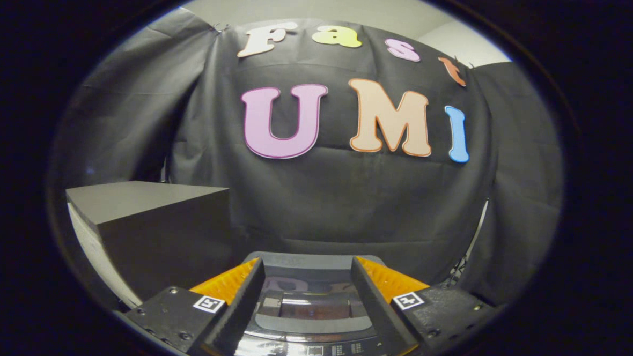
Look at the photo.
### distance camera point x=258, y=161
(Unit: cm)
Looks like 38.9 cm.

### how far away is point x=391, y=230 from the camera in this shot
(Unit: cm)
Depth: 39.8 cm.

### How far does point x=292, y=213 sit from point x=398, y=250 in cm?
Close to 31.1 cm.

